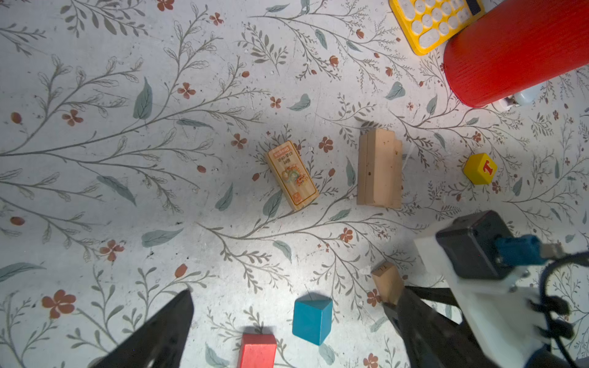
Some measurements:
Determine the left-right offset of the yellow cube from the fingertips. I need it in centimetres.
right: 24.6 centimetres
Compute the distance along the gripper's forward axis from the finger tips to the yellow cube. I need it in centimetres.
~18.7 centimetres
